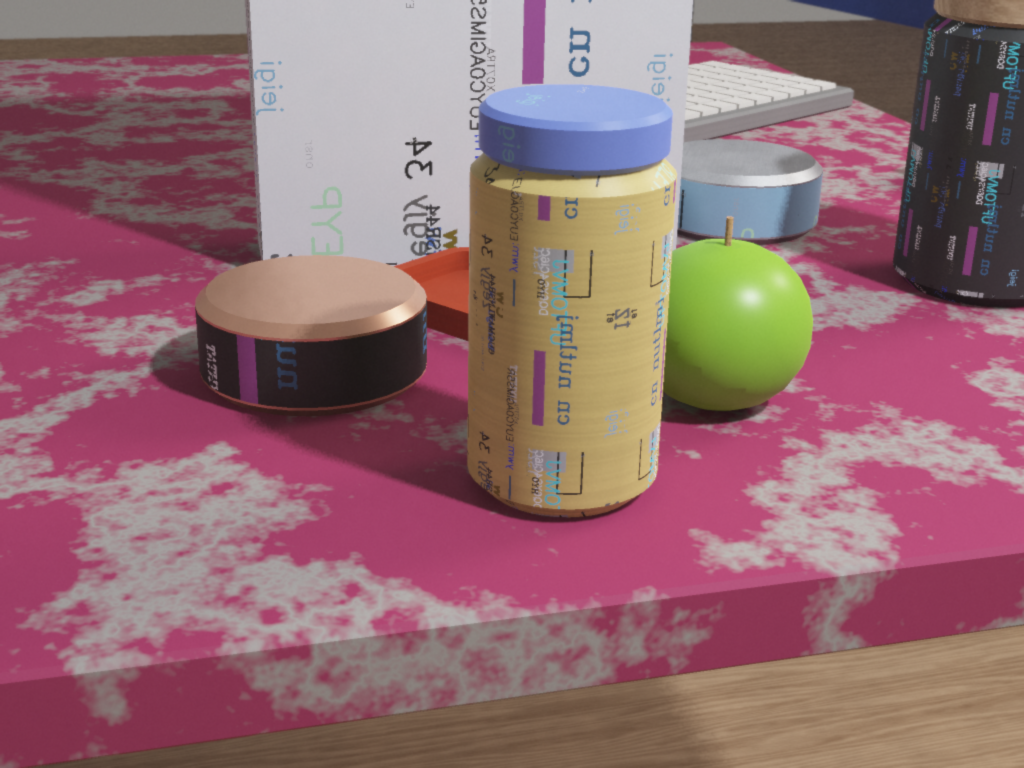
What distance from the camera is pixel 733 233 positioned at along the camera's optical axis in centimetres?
68.9

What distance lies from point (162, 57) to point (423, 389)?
27.88 inches

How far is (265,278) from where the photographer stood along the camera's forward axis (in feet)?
1.729

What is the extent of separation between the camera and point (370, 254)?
2.113 feet

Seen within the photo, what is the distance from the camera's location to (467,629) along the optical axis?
381 millimetres

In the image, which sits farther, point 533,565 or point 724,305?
point 724,305

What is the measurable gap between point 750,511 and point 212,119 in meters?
0.600

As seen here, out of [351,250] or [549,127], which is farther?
[351,250]

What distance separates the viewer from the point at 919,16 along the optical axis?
5.286 meters

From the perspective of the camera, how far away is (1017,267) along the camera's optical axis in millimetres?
604

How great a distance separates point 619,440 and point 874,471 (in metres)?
0.100

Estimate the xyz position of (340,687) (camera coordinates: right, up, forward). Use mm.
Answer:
(-46, -82, 377)

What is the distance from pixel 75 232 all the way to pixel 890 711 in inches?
37.97

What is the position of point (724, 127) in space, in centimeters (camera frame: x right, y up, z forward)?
(13.7, 16.6, 90.5)

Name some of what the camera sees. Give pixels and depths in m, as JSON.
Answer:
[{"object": "can", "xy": [748, 191], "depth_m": 0.680}]

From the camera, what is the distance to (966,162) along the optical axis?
1.949 ft

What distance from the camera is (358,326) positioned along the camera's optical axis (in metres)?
0.488

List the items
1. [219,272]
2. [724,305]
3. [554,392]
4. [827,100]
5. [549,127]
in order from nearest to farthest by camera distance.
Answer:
[549,127]
[554,392]
[724,305]
[219,272]
[827,100]
